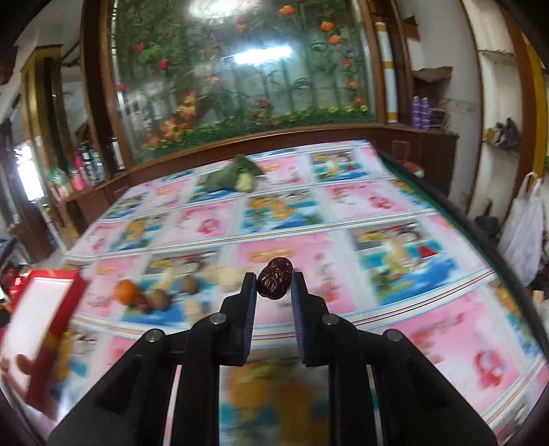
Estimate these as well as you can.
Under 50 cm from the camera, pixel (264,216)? yes
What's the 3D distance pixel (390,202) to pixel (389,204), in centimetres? Looks like 0.9 cm.
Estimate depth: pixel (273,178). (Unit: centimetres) It's about 47.4 cm away.
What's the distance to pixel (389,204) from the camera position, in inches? Around 12.3 in.
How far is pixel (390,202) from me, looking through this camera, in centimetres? About 31.8 cm from the camera.
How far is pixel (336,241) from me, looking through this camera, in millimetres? Around 260 mm.
